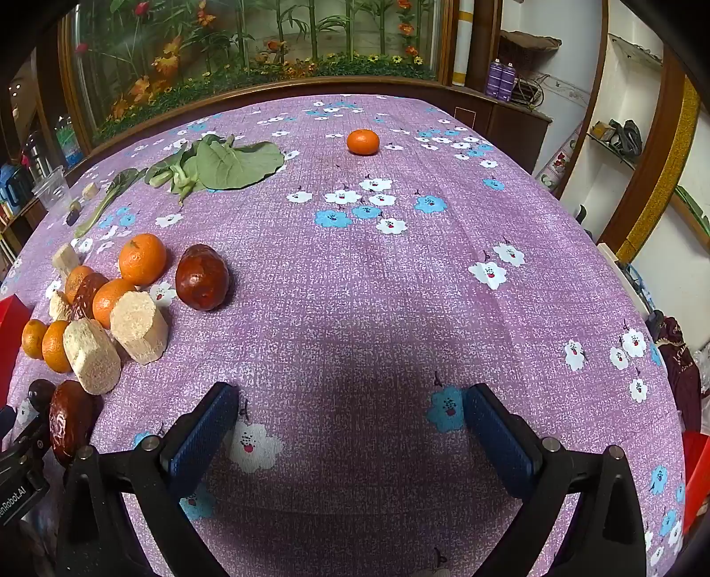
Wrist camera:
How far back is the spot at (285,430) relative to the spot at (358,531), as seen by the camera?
2.5cm
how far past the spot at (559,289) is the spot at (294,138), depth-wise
14.7cm
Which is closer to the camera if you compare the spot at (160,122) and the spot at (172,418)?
the spot at (172,418)
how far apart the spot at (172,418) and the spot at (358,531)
9.6cm
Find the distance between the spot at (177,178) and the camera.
21.4cm
